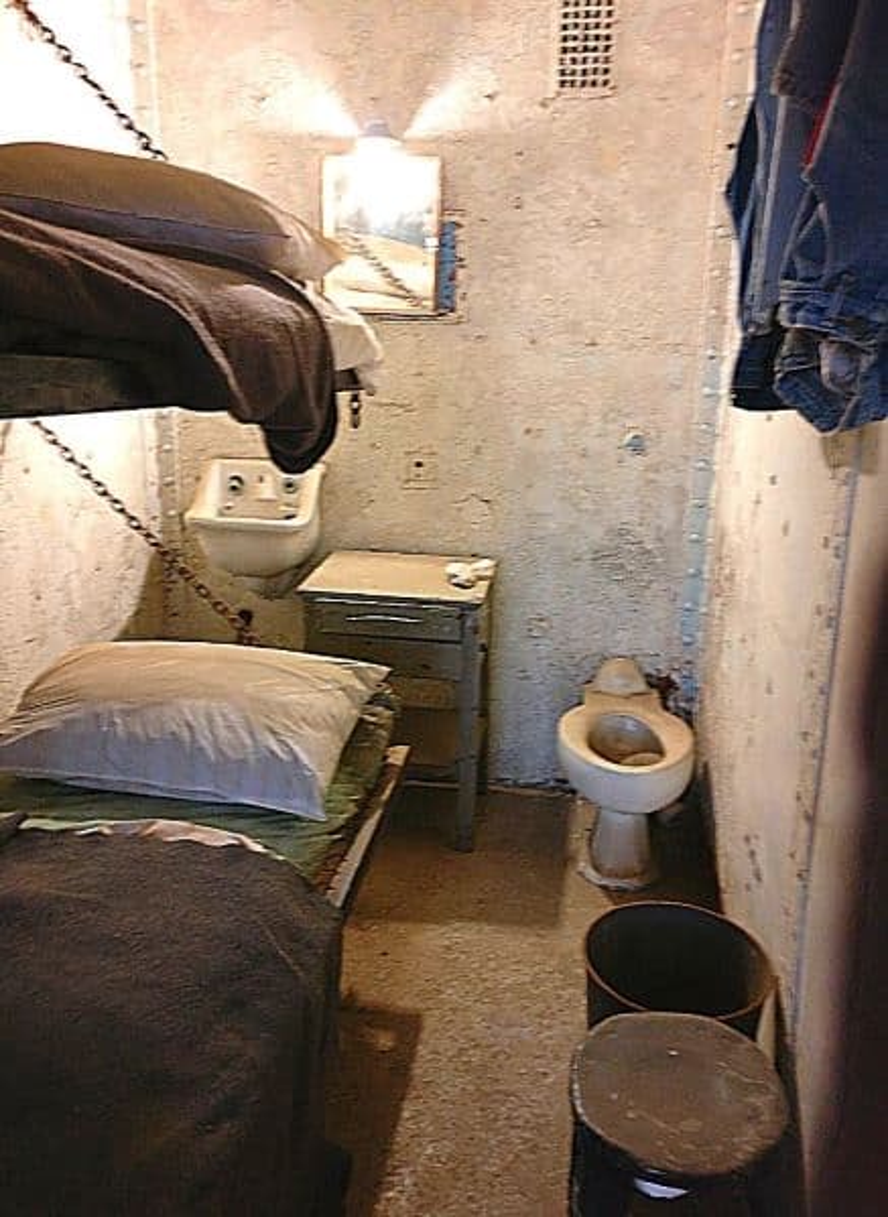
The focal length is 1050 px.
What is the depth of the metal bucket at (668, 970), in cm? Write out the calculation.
Edges: (585, 970), (772, 970)
Physical span ≈ 34.2 cm
Span in pixels = 772 − 585 = 187 px
Distance from the camera = focal length × physical span ÷ span in pixels = 1050 × 34.2 ÷ 187 = 192.0 cm
